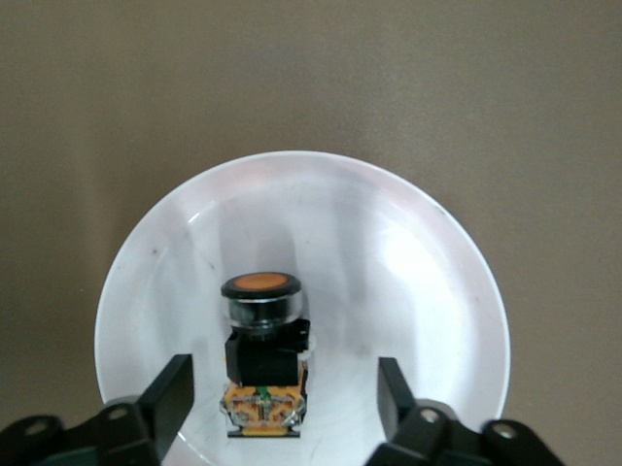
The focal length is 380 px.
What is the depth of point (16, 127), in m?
0.18
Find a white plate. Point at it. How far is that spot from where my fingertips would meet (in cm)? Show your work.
Where the fingertips would meet: at (288, 371), depth: about 16.4 cm
White plate: at (398, 282), depth: about 17.3 cm
Ahead = object depth - fingertip depth = 17.3 - 16.4 = 0.9 cm
Right of the fingertips: about 5.0 cm
Down from the fingertips: about -3.8 cm
Total distance = sqrt(ahead^2 + right^2 + down^2) = sqrt(0.9^2 + 5.0^2 + (-3.8)^2) = 6.3 cm
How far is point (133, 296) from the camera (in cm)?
17.7
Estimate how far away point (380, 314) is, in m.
0.18
